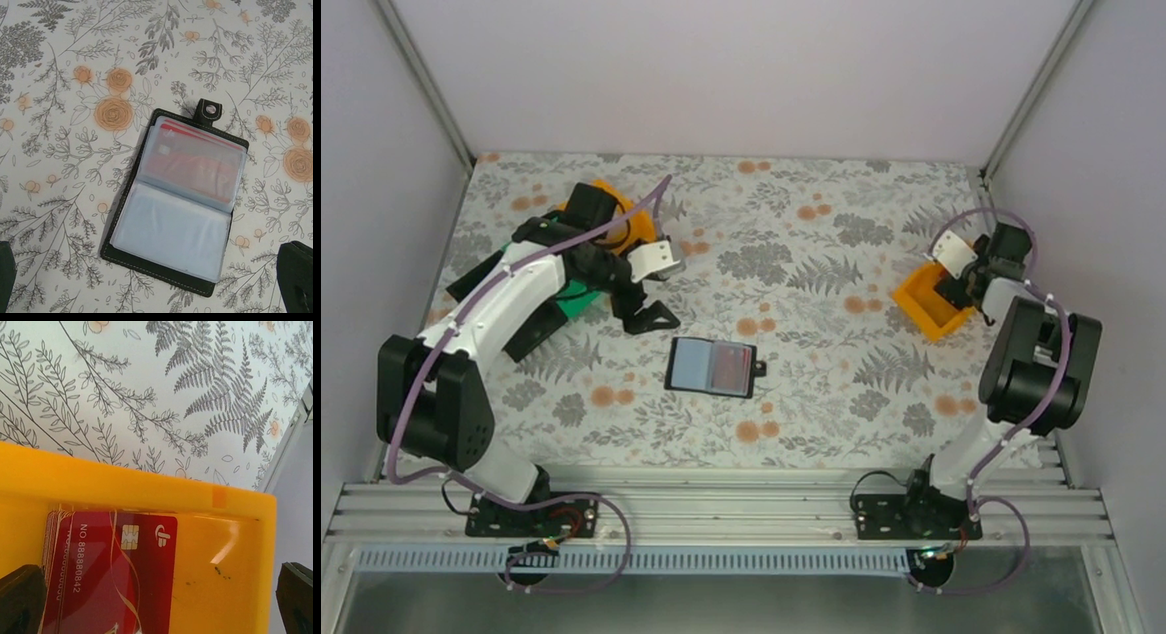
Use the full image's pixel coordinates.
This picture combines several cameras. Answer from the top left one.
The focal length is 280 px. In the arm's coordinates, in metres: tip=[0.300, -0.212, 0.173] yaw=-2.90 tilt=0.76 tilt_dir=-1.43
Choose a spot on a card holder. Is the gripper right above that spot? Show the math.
Card holder: at (177, 196)
Spot straight below the gripper: (129, 253)
Offset right in the picture ≈ 0.043 m
Offset up in the picture ≈ 0.049 m
Picture right, in the arm's axes = (cos(yaw), sin(yaw)) = (cos(-2.90), sin(-2.90)) = (-0.971, -0.239)
Picture up, in the arm's axes = (-sin(yaw), cos(yaw)) = (0.239, -0.971)
Move = offset right × picture right + offset up × picture up = 0.043 × (-0.971, -0.239) + 0.049 × (0.239, -0.971) = (-0.030, -0.058) m
Goal = tip + move = (0.300, -0.212) + (-0.030, -0.058) = (0.270, -0.270) m
Length of the move = √((-0.030)² + (-0.058)²) = 0.065 m
Lined up (within 0.02 m)? 0.065 ≥ 0.02, so no
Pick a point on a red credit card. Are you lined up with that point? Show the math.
Red credit card: at (199, 171)
Spot straight below the gripper: (129, 253)
Offset right in the picture ≈ 0.065 m
Offset up in the picture ≈ 0.072 m
Picture right, in the arm's axes = (cos(yaw), sin(yaw)) = (cos(-2.90), sin(-2.90)) = (-0.971, -0.239)
Picture up, in the arm's axes = (-sin(yaw), cos(yaw)) = (0.239, -0.971)
Move = offset right × picture right + offset up × picture up = 0.065 × (-0.971, -0.239) + 0.072 × (0.239, -0.971) = (-0.046, -0.085) m
Goal = tip + move = (0.300, -0.212) + (-0.046, -0.085) = (0.254, -0.297) m
Length of the move = √((-0.046)² + (-0.085)²) = 0.097 m
Lined up (within 0.02 m)? 0.097 ≥ 0.02, so no
